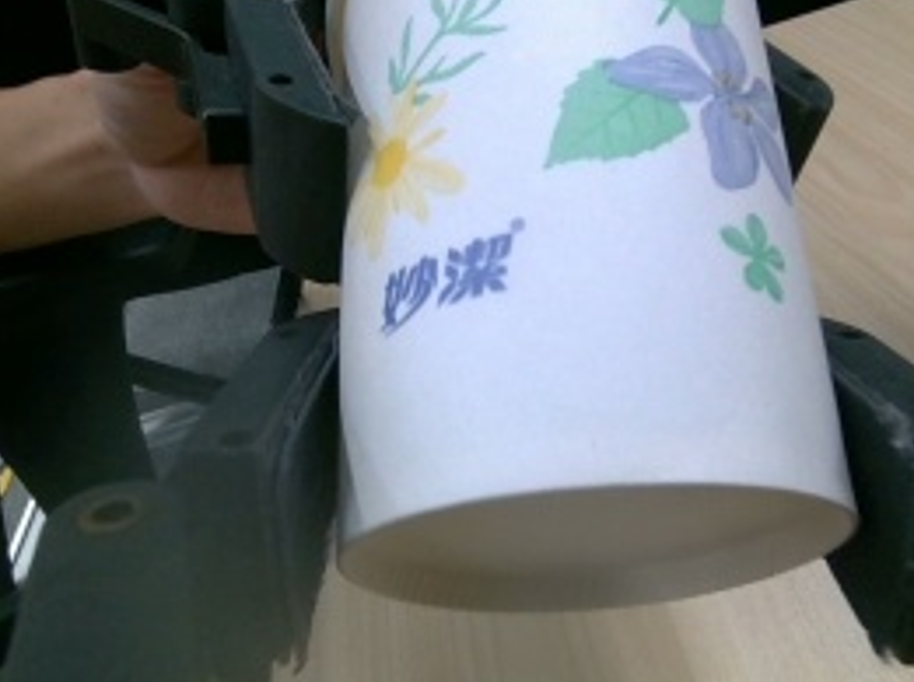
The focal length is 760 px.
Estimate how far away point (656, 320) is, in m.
0.066
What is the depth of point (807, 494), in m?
0.068
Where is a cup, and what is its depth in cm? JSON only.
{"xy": [576, 302], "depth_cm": 6.6}
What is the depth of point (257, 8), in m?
0.111
